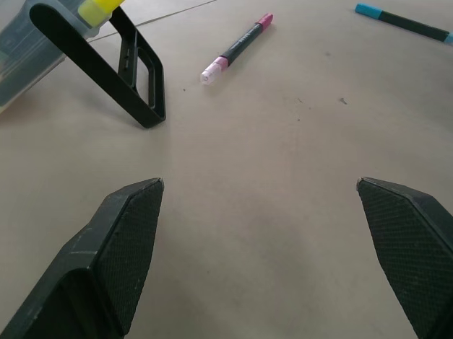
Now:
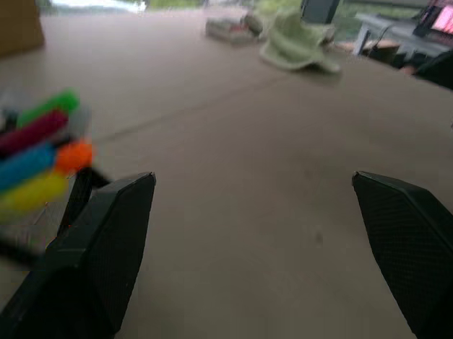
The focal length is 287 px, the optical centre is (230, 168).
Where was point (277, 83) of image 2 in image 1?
out of view
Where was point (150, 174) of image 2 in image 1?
on the gripper
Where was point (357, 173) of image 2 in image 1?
on the gripper
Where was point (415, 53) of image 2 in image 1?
out of view
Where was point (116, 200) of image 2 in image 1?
on the gripper
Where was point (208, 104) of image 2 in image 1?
out of view
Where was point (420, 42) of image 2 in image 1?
out of view
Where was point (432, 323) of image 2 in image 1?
on the gripper
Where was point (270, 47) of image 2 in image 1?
out of view
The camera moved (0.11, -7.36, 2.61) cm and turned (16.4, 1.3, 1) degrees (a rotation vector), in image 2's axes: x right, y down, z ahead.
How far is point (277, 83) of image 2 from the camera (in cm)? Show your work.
In image 1: out of view, so can't triangulate
Depth ≈ 47.6 cm
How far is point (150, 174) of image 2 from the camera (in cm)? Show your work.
In image 1: it moves with the camera, so can't triangulate
Depth ≈ 9.9 cm
